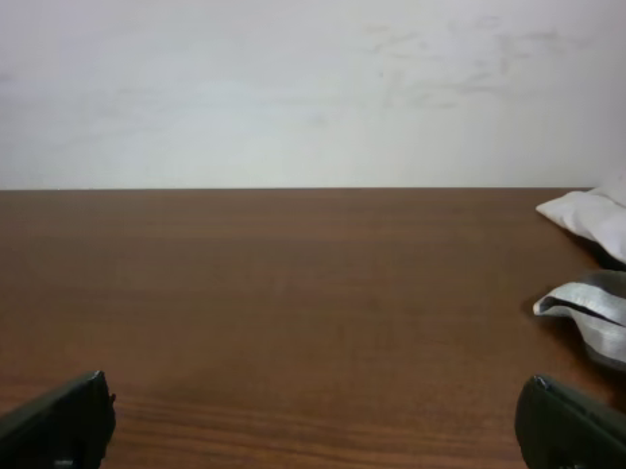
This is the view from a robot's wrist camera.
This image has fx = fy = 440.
Question: Is the point at x=592, y=54 less than 20 cm out from the lens? Return a boolean.
Answer: false

Question: How much is the distance from the point at x=84, y=417 to the point at x=65, y=355?
Answer: 33 cm

Question: Calculate the distance from the point at x=521, y=47 to the point at x=592, y=54.
Answer: 8 cm

